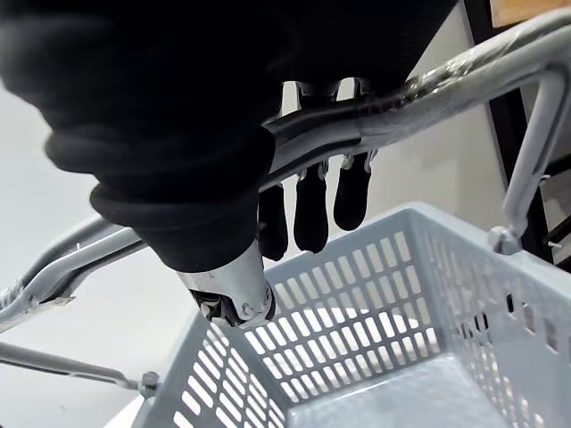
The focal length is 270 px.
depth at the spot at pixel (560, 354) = 136 millimeters
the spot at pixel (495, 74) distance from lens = 80 millimeters
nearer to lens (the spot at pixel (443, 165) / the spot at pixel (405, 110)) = The spot at pixel (405, 110)
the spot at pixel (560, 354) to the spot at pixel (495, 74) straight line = 150 millimeters
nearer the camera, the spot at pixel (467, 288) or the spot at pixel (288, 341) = The spot at pixel (467, 288)
